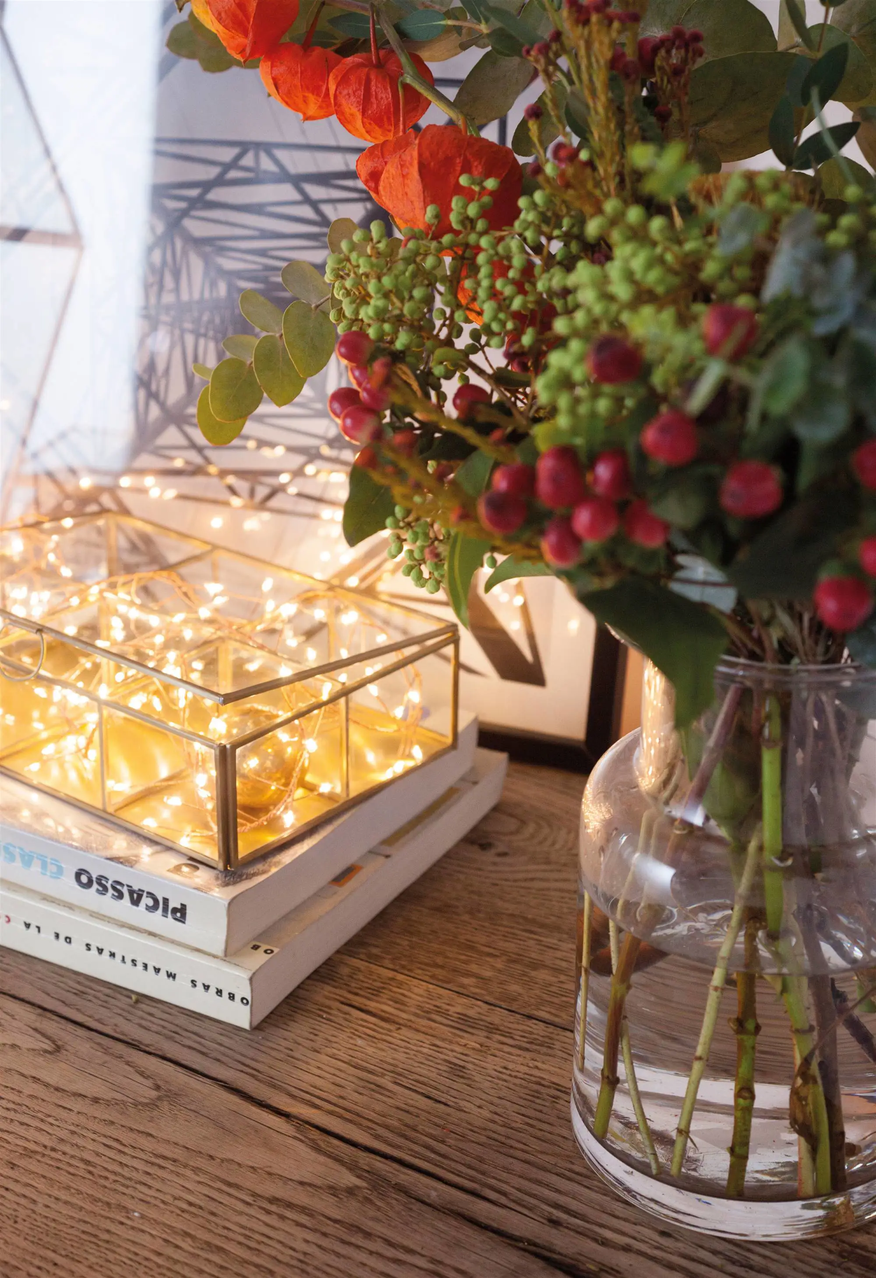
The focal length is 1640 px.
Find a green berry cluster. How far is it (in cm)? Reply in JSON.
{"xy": [418, 547], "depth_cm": 53.2}
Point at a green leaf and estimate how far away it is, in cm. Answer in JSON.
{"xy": [665, 637], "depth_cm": 45.0}
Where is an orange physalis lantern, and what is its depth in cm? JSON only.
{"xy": [439, 175], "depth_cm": 51.6}
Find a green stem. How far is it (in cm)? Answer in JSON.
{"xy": [715, 1002], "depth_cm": 55.1}
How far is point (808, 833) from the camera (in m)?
0.54
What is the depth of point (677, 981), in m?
0.56
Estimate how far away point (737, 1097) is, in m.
0.56
